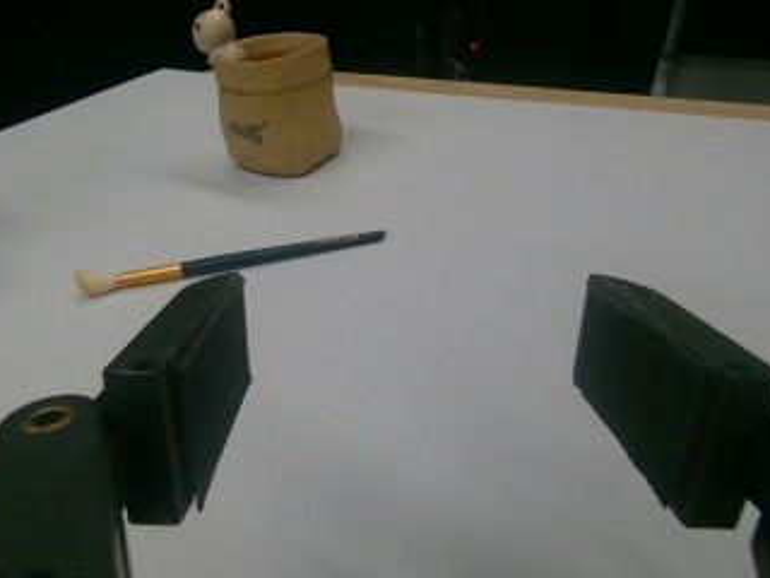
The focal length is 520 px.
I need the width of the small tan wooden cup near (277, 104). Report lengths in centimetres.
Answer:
7.6 centimetres
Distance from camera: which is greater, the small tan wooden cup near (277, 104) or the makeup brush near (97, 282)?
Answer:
the small tan wooden cup
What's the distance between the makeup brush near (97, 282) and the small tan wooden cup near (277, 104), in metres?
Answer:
0.151 metres
